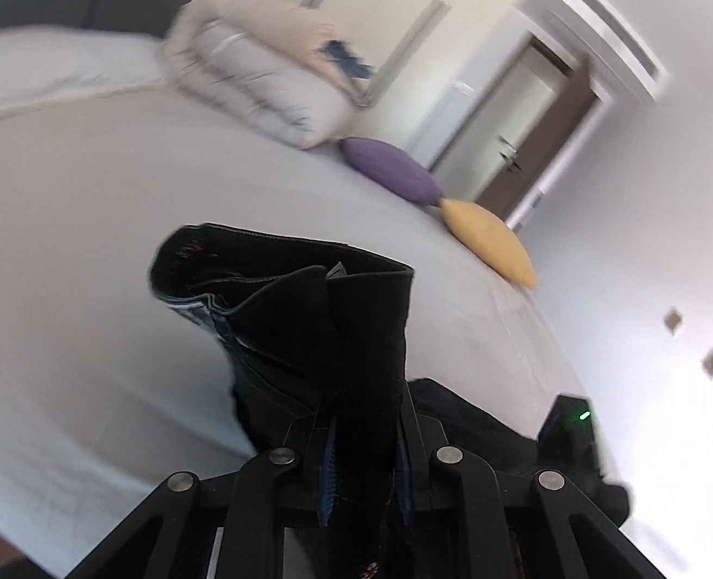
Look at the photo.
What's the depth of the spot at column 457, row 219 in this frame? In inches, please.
43.2 inches
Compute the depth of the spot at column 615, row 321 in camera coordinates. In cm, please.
154.0 centimetres
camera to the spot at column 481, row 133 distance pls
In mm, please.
3046 millimetres
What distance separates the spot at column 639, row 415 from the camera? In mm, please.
1099 millimetres
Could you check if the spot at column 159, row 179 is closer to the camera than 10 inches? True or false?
False
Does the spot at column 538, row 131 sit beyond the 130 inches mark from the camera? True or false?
False
